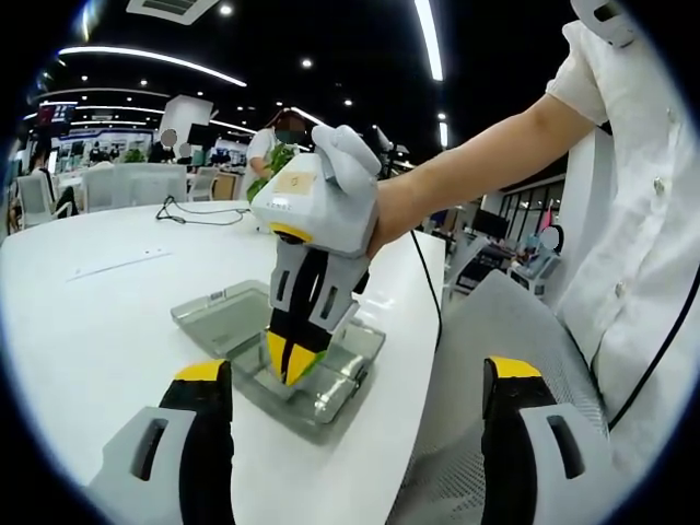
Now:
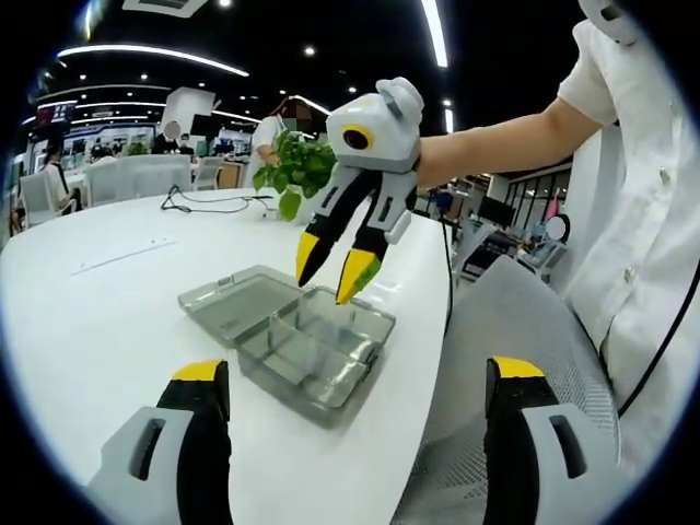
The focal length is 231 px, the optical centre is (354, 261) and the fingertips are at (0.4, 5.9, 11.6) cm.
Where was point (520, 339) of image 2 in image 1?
[512, 350]
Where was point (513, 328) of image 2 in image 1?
[505, 343]
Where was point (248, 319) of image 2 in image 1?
[240, 334]
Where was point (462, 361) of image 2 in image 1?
[454, 375]
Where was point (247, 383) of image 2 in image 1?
[239, 396]
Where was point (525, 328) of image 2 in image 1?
[517, 342]
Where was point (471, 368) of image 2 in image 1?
[464, 381]
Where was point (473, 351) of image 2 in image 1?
[465, 365]
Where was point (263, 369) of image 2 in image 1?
[253, 383]
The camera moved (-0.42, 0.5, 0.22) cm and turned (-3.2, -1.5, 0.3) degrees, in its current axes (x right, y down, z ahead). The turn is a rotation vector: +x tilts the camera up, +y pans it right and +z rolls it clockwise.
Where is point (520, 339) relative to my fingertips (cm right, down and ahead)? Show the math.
In image 1: (512, 350)
Lens distortion: too large to triangulate
Depth ≈ 21.8 cm
Right of the camera ≈ 20.3 cm
Down from the camera ≈ 9.6 cm
Offset = (right, down, depth) - fingertips = (20.3, 9.6, 21.8) - (0.4, 5.9, 11.6) = (19.9, 3.7, 10.2) cm
If I closed now, would that point be between the fingertips? no
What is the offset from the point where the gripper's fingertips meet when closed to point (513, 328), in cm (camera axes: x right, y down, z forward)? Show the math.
In image 1: (505, 343)
Lens distortion: too large to triangulate
Depth ≈ 24.1 cm
Right of the camera ≈ 20.8 cm
Down from the camera ≈ 8.8 cm
Offset = (right, down, depth) - fingertips = (20.8, 8.8, 24.1) - (0.4, 5.9, 11.6) = (20.4, 2.9, 12.5) cm
If I closed now, would that point be between the fingertips? no
